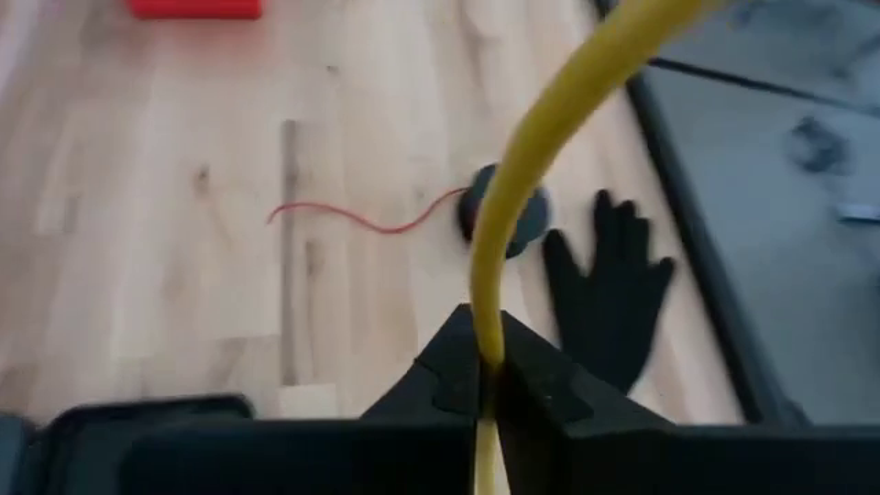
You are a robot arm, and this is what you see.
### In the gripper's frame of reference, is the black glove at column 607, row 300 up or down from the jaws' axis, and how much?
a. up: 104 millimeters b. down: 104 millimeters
b. down: 104 millimeters

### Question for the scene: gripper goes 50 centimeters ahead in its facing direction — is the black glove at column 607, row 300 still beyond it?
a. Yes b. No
b. No

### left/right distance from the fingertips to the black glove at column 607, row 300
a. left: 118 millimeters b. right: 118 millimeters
b. right: 118 millimeters

